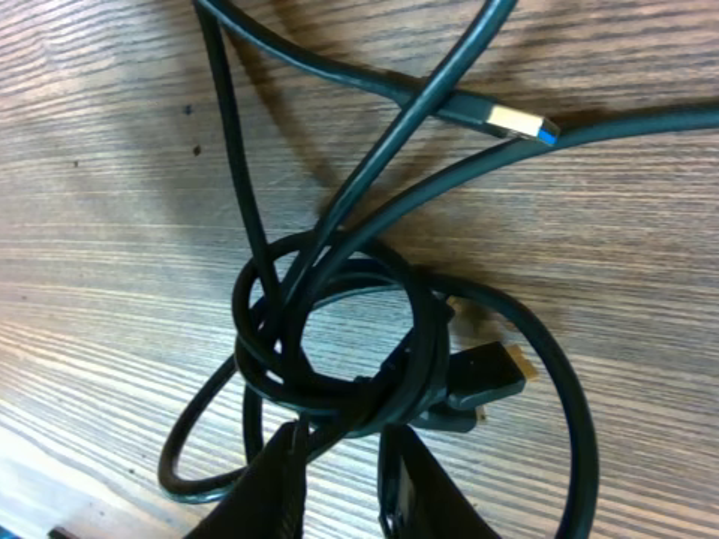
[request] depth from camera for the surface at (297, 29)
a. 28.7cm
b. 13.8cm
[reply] b
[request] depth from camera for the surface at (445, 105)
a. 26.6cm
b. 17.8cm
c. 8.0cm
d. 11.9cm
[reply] d
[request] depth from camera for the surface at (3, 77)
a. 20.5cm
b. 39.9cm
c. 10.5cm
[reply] a
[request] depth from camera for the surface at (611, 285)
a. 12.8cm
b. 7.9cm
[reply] a
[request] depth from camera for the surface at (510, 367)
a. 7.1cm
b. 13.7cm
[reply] b
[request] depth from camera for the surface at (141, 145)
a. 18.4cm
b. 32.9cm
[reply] a
